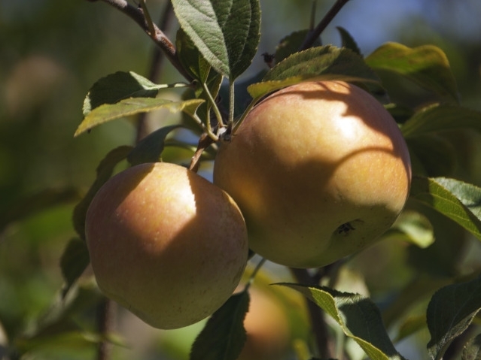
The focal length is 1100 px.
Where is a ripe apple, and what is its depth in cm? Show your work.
Location: (316, 173)
Endpoints: (245, 219), (394, 122)
Apparent size = sqrt((394 - 245)**2 + (219 - 122)**2) = 178 px
Real size ~ 6.9 cm
Distance from the camera = focal length * real size / apparent size = 1100 * 6.9 / 178 = 42.6 cm
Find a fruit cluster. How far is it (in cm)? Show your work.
Location: (251, 203)
Endpoints: (95, 275), (400, 133)
Apparent size = sqrt((400 - 95)**2 + (275 - 133)**2) = 336 px
Real size ~ 12.9 cm
Distance from the camera = focal length * real size / apparent size = 1100 * 12.9 / 336 = 42.2 cm
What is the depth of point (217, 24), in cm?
44.4
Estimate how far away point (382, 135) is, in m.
0.43
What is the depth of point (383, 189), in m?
0.43
